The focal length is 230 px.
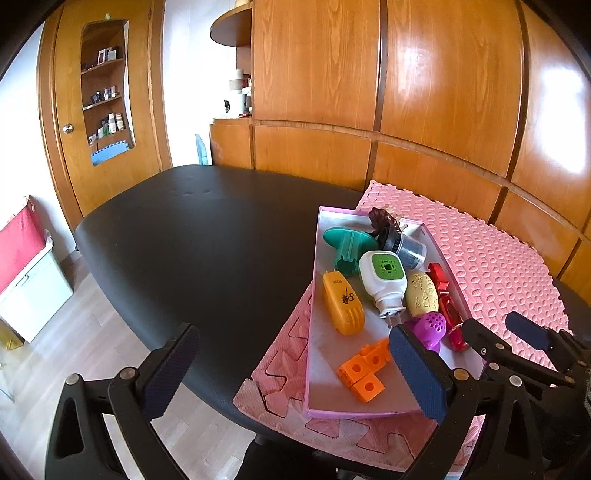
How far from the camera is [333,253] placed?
1.027 ft

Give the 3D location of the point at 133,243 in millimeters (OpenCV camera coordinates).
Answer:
(-344, 0, 396)

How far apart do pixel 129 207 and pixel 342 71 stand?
0.700 meters

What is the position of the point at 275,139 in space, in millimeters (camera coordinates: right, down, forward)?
(-62, -315, 662)

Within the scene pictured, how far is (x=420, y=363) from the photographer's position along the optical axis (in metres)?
0.070

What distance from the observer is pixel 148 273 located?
1.062 ft

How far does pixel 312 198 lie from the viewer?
0.538 m

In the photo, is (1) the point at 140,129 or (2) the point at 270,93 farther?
(1) the point at 140,129

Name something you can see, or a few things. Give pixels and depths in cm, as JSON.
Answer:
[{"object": "black table", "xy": [192, 240], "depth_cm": 39.7}]

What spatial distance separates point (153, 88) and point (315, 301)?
1.990 m

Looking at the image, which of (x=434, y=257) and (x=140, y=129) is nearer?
(x=434, y=257)

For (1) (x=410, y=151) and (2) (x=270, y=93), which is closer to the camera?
(1) (x=410, y=151)

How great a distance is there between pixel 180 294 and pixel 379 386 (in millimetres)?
275

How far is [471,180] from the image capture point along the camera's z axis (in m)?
0.447

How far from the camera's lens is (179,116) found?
141.4 cm

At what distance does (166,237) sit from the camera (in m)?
0.407

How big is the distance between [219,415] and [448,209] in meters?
0.912

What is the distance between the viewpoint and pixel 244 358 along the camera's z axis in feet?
0.694
